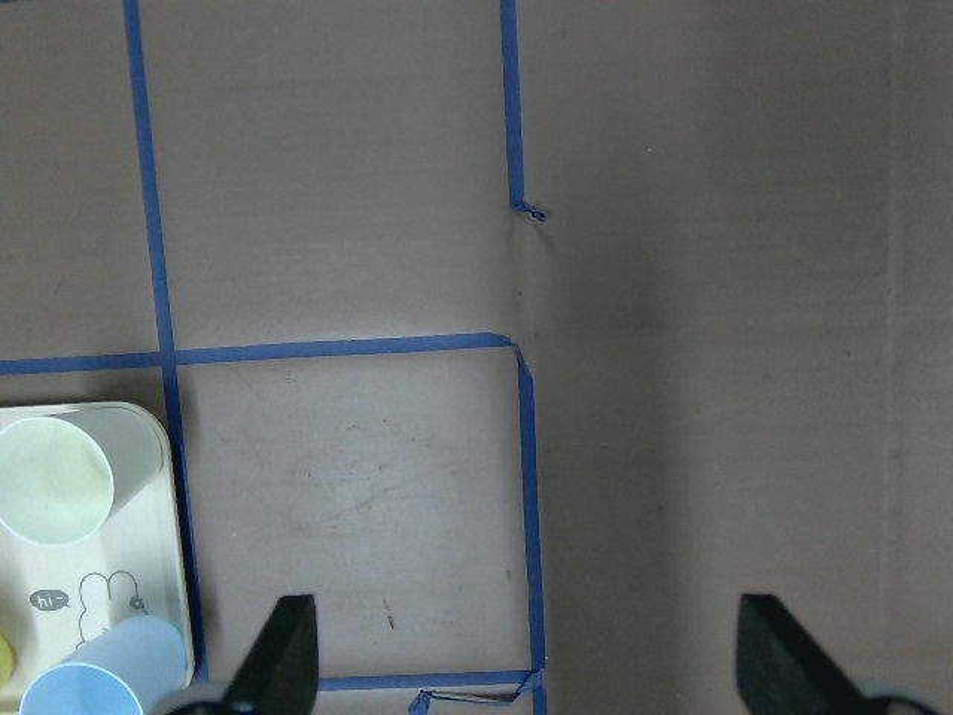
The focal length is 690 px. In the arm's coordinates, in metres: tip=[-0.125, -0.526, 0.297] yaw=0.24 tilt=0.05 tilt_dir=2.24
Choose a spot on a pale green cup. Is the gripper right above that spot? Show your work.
Pale green cup: at (52, 478)
Going straight down, the gripper lands at: (511, 414)
Gap right in the image ≈ -0.294 m
Gap up in the image ≈ -0.031 m
Image right, in the arm's axes = (cos(yaw), sin(yaw)) = (cos(0.24), sin(0.24)) = (0.971, 0.238)
Image up, in the arm's axes = (-sin(yaw), cos(yaw)) = (-0.238, 0.971)
Move = gap right · image right + gap up · image up = -0.294 · (0.971, 0.238) + (-0.031) · (-0.238, 0.971) = (-0.278, -0.100) m
New position = tip + move = (-0.125, -0.526) + (-0.278, -0.100) = (-0.403, -0.626) m
Distance to move = √((-0.278)² + (-0.100)²) = 0.295 m
Lined up (within 0.02 m)? 0.295 ≥ 0.02, so no
